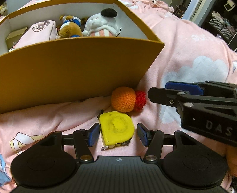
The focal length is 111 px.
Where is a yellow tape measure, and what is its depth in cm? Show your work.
Pixel: (117, 130)
Edges: (101, 131), (134, 125)
Size in pixels = √((134 - 101)² + (131 - 125)²) = 34 px
Real size ≈ 4.8 cm
Depth = focal length · real size / size in pixels = 111 · 4.8 / 34 = 15.7 cm
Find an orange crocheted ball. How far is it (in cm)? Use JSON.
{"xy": [124, 99], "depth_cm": 16.0}
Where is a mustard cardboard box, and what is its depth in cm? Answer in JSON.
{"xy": [74, 71], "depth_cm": 11.3}
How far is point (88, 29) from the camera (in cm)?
20.2
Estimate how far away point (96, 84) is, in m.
0.151
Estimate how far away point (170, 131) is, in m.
0.150
